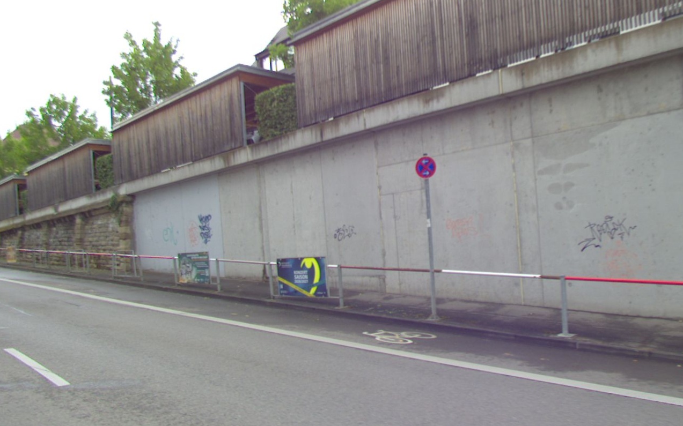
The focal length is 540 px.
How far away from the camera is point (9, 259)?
32712mm

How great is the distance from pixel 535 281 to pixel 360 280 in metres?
4.80

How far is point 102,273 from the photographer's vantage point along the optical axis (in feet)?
78.7

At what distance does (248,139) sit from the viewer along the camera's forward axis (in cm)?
1728

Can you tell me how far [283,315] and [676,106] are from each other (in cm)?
841

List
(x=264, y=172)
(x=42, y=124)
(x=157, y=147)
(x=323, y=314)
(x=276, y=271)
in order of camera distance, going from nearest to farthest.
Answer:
(x=323, y=314) < (x=276, y=271) < (x=264, y=172) < (x=157, y=147) < (x=42, y=124)

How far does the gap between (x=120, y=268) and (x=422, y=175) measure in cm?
1664

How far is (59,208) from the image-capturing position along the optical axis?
98.2 ft

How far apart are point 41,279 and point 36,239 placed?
1139 cm

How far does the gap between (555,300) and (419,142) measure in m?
4.49

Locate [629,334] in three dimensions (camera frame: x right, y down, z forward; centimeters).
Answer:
(438, 179, 764)

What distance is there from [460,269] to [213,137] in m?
10.4

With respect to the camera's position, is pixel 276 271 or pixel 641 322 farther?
pixel 276 271

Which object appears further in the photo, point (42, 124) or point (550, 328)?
point (42, 124)

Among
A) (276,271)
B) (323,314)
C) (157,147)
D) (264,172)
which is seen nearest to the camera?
(323,314)

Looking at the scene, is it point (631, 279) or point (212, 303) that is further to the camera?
point (212, 303)

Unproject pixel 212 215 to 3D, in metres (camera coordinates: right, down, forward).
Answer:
(-4.33, 0.10, 18.82)

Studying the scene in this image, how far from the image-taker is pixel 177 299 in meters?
14.9

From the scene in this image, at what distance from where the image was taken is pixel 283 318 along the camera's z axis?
1100cm

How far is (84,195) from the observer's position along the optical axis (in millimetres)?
30206

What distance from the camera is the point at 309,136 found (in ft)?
47.0

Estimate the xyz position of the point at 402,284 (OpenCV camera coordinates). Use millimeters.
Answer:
(1451, 1632, 12390)

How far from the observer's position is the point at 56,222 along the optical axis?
30678 mm
